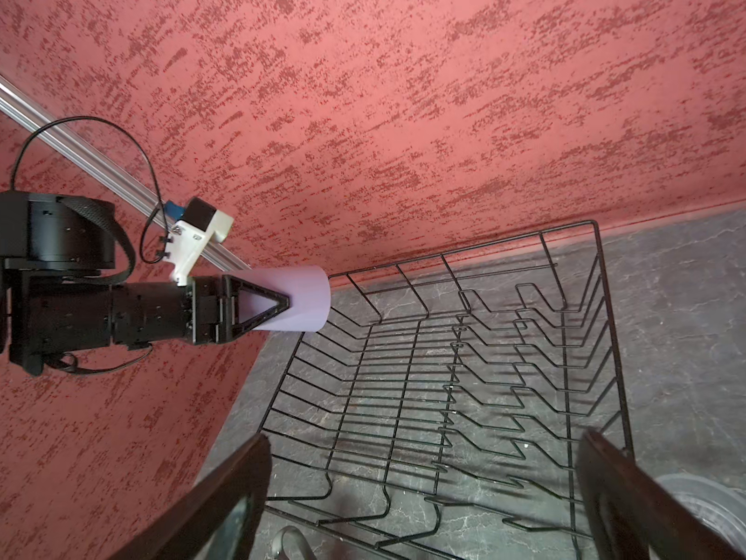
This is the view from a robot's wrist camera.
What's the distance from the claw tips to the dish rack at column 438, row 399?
about 0.389 meters

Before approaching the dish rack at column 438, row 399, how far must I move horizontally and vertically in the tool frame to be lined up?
right: 0.033 meters; down: 0.276 meters

